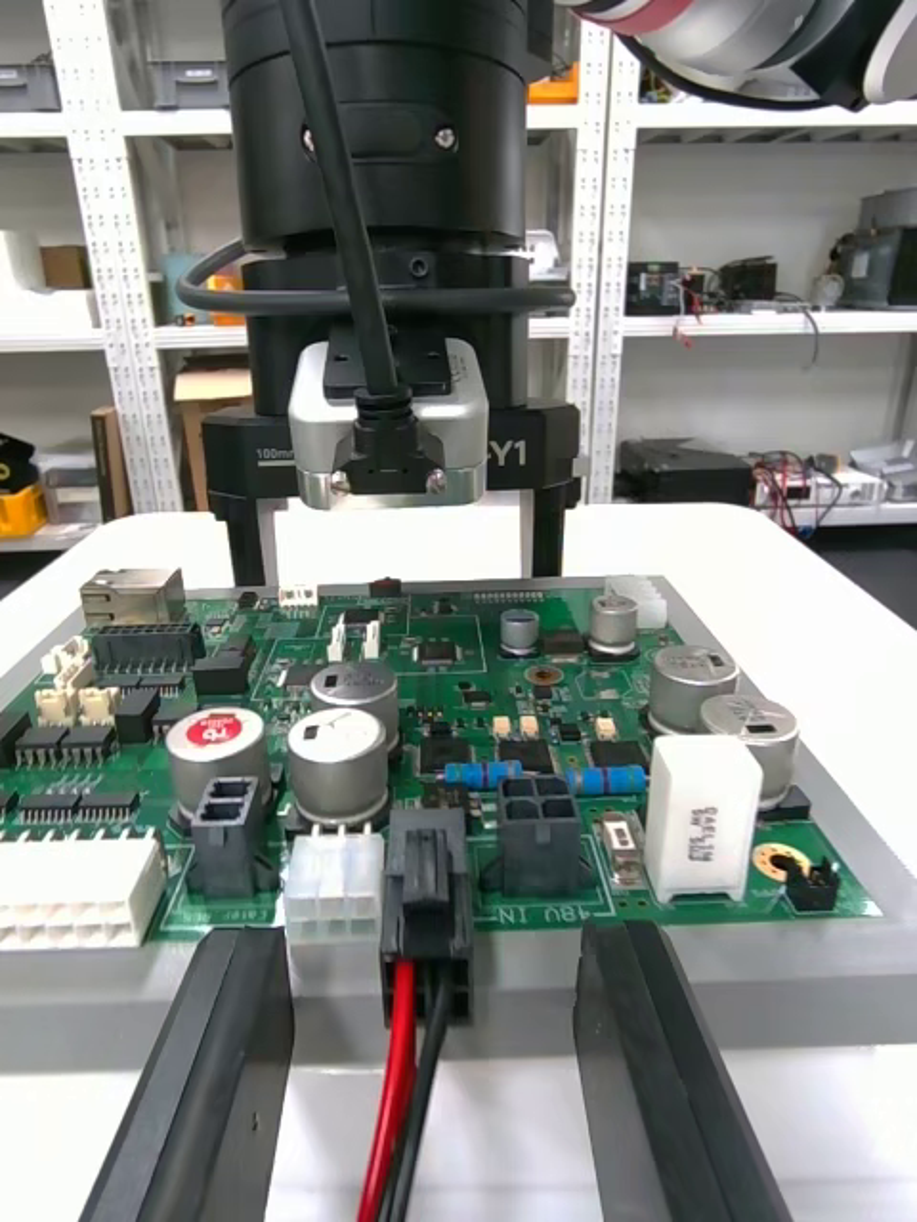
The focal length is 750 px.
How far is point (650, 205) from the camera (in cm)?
247.2
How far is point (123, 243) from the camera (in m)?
2.085
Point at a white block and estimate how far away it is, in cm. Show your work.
Pixel: (700, 812)
Edge pixels: (695, 899), (708, 735)
Span in pixels = sqrt((708 - 695)**2 + (899 - 735)**2) = 165 px
Physical span ~ 2.7 cm
Depth = focal length * physical span / span in pixels = 750 * 2.7 / 165 = 12.3 cm
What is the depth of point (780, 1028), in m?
0.109
